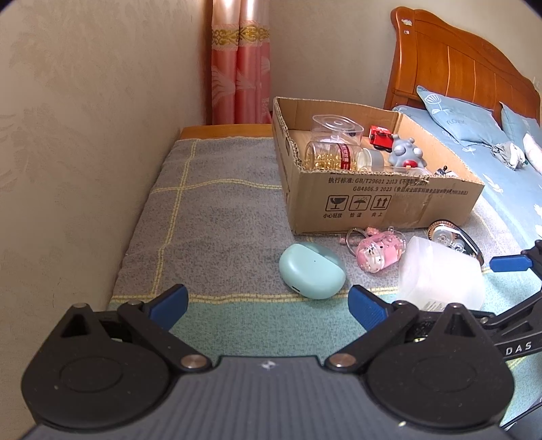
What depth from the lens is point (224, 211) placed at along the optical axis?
27.5 centimetres

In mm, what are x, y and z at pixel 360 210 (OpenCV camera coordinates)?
(90, -17, 237)

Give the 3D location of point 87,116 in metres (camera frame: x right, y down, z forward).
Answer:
(-0.148, -0.091, 0.153)

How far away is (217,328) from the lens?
7.24 inches

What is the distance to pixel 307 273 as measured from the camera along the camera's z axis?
203 mm

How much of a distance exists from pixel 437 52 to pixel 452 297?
1.529 m

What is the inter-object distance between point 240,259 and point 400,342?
17.5cm

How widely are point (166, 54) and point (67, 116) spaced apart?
271 mm

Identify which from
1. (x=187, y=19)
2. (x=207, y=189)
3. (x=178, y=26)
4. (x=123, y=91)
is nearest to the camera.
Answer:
(x=123, y=91)

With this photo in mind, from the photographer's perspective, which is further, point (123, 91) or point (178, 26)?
point (178, 26)

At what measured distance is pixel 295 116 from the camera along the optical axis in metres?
0.404

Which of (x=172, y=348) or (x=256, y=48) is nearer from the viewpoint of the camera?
(x=172, y=348)

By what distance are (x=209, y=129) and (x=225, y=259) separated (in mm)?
314

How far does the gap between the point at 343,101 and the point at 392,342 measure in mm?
1532

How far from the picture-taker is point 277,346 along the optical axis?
0.581 ft

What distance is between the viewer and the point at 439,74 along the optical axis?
996 millimetres

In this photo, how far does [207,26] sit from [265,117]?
0.532 m

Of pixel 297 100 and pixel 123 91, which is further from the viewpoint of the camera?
pixel 297 100

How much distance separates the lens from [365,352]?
0.205 feet

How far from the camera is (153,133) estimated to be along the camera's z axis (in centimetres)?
31.4

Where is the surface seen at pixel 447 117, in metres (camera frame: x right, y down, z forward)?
(0.893, -0.548, 0.935)

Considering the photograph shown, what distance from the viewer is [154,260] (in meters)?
0.223

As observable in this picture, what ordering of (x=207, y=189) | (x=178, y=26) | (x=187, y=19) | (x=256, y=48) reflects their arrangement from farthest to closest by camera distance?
1. (x=256, y=48)
2. (x=187, y=19)
3. (x=178, y=26)
4. (x=207, y=189)
